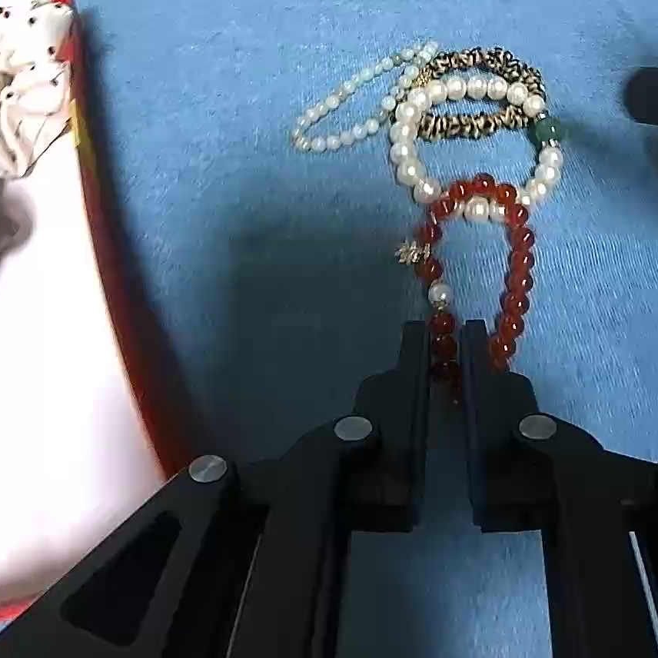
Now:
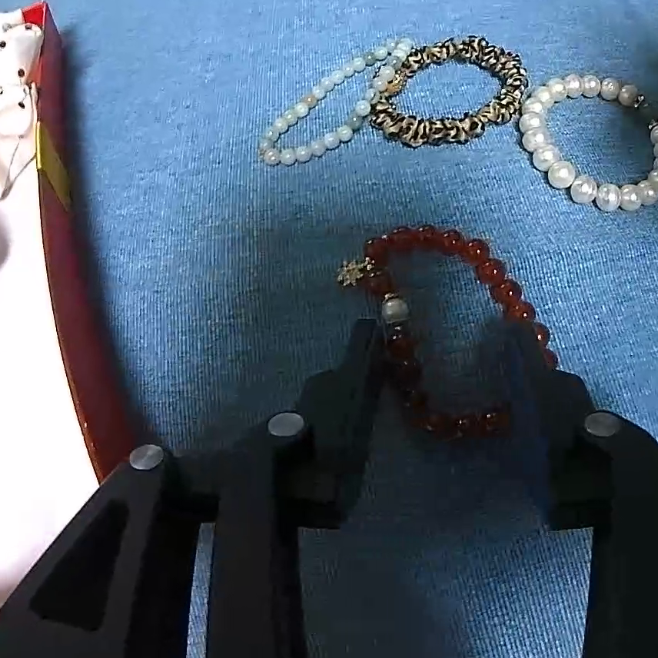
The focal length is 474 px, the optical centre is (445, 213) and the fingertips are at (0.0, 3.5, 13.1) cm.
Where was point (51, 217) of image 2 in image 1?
[91, 195]
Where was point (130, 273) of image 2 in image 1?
[166, 254]
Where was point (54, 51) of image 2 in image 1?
[77, 33]
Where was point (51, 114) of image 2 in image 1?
[80, 94]
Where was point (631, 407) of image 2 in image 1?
[641, 385]
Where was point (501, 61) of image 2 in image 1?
[523, 73]
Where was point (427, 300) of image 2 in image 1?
[460, 285]
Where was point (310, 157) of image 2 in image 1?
[340, 146]
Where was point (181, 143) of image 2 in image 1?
[214, 129]
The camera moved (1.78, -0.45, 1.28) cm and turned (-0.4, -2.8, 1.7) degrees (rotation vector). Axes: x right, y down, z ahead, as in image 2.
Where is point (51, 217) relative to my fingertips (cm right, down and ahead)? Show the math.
In image 1: (91, 195)
Lens distortion: too large to triangulate
Depth: about 11.1 cm
Right of the camera: about -12.5 cm
Down from the camera: about 0.1 cm
From the fingertips = (right, down, depth) - fingertips = (-12.5, 0.1, 11.1) - (0.0, 3.5, 13.1) = (-12.5, -3.4, -2.0) cm
Between the fingers? no
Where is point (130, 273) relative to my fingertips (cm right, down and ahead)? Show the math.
In image 1: (166, 254)
Lens distortion: too large to triangulate
Depth: about 13.0 cm
Right of the camera: about -10.4 cm
Down from the camera: about 2.0 cm
From the fingertips = (right, down, depth) - fingertips = (-10.4, 2.0, 13.0) - (0.0, 3.5, 13.1) = (-10.4, -1.5, -0.1) cm
Between the fingers? no
